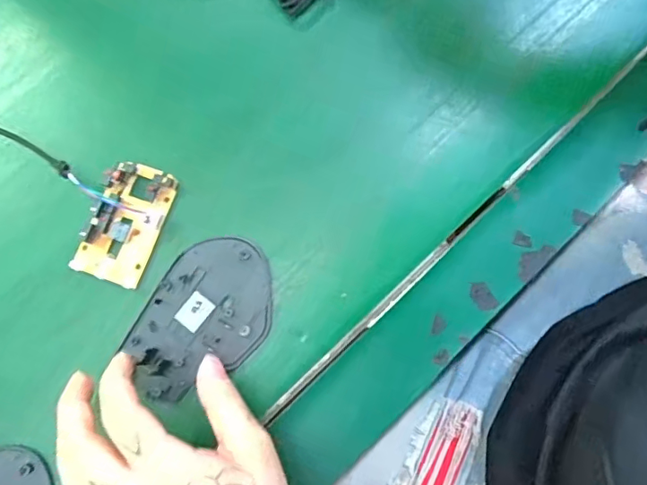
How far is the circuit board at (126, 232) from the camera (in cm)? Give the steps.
Opposite edges: (149, 165), (101, 279)
Actual size ≈ 8.0 cm
Size in pixels = √((149 − 101)² + (279 − 165)²) = 124 px
Focal length ≈ 520 px
Depth = focal length × actual size ÷ size in pixels = 520 × 8.0 ÷ 124 = 33.5 cm
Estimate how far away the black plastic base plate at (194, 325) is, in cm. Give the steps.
Opposite edges: (136, 384), (265, 255)
Actual size ≈ 11.5 cm
Size in pixels = √((265 − 136)² + (384 − 255)²) = 182 px
Depth = focal length × actual size ÷ size in pixels = 520 × 11.5 ÷ 182 = 32.9 cm
